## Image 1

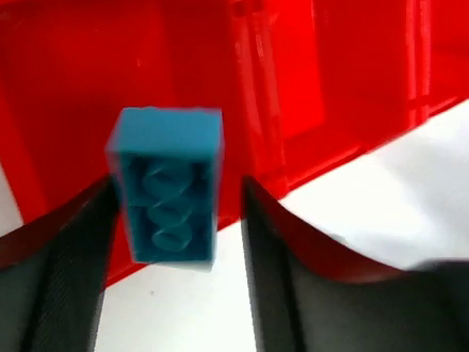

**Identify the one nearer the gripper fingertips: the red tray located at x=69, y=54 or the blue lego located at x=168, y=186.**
the blue lego

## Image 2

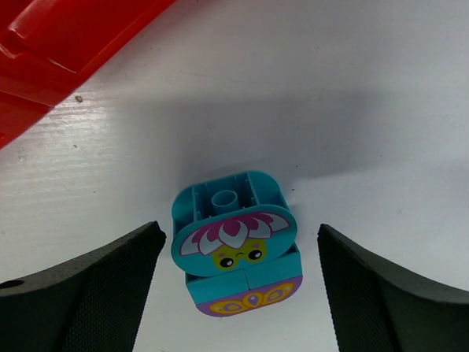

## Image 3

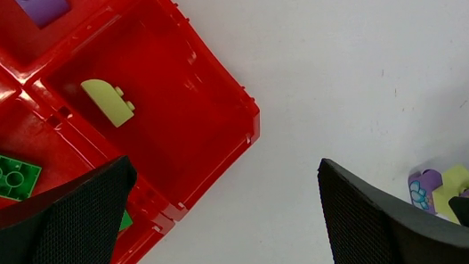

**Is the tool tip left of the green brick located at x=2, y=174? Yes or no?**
no

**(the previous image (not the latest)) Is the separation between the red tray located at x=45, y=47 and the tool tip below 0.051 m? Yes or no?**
no

